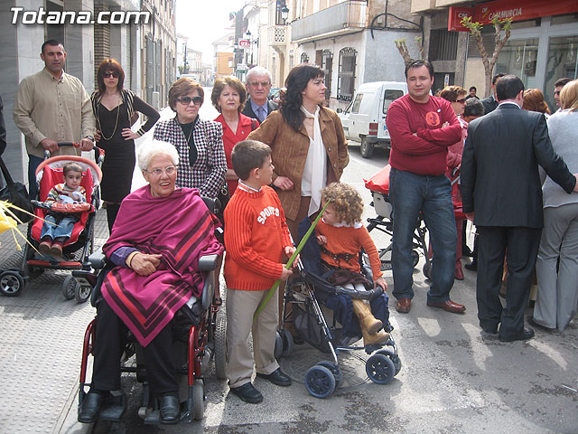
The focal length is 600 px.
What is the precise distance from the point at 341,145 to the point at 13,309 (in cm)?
308

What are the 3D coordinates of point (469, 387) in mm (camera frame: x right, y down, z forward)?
(1226, 1158, 4082)

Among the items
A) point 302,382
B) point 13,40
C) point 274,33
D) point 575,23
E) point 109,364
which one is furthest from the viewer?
point 274,33

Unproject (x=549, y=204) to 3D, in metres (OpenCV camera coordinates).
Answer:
(2.13, -0.10, 4.89)

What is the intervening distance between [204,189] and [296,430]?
2.06 m

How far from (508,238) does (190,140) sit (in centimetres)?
269

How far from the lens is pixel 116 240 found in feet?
11.9

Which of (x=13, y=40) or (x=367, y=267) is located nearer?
(x=367, y=267)

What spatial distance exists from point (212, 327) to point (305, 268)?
2.48 ft

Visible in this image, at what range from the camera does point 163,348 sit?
10.7 ft

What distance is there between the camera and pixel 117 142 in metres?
6.68

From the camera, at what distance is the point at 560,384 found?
13.6 feet

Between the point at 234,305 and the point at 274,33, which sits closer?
the point at 234,305

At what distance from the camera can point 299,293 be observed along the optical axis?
14.2ft

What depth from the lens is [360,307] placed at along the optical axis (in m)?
3.99

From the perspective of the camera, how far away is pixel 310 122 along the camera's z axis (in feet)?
15.4

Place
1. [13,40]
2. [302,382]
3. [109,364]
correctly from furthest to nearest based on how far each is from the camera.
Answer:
[13,40] > [302,382] > [109,364]

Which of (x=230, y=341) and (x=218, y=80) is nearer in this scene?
(x=230, y=341)

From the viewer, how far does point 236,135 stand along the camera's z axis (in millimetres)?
5406

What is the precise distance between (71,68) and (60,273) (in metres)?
7.55

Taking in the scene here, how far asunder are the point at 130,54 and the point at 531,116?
18623mm

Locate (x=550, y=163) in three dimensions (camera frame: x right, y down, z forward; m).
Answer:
(2.00, -0.41, 4.58)

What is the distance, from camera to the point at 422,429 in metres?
3.54
